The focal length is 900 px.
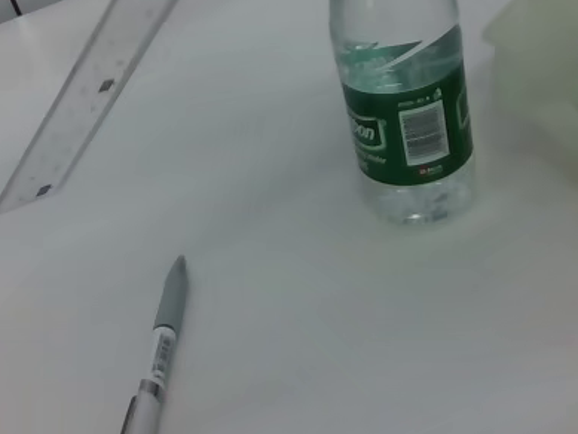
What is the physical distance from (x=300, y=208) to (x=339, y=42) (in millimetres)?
112

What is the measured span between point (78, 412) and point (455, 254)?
189 millimetres

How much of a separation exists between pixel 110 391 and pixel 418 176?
0.572 ft

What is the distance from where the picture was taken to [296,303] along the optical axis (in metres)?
0.43

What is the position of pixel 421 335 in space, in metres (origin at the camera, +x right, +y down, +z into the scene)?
(0.058, 0.052, 0.396)

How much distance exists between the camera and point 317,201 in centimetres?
49.0

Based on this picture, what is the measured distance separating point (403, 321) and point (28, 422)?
173 millimetres

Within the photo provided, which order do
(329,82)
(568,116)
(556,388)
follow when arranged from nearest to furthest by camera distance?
(556,388) < (568,116) < (329,82)

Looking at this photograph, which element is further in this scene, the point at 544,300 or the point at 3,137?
the point at 3,137

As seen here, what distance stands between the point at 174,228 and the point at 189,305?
67 millimetres

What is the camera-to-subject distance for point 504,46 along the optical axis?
18.85 inches

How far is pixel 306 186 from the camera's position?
0.50 meters

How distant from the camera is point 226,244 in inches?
18.81

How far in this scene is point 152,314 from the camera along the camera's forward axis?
44.6 centimetres

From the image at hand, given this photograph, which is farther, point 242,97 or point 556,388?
point 242,97

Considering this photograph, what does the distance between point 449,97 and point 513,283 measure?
8.9 centimetres

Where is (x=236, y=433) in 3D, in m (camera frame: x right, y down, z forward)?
(-0.021, 0.089, 0.376)

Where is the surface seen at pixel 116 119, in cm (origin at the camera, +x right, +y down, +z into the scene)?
(-11.8, -6.7, 61.4)

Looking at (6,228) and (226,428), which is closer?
(226,428)

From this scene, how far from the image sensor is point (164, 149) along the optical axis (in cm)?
57.0

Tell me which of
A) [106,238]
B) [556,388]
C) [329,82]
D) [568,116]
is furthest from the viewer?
[329,82]

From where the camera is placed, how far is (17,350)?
1.472 ft

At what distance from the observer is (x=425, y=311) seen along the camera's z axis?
407mm
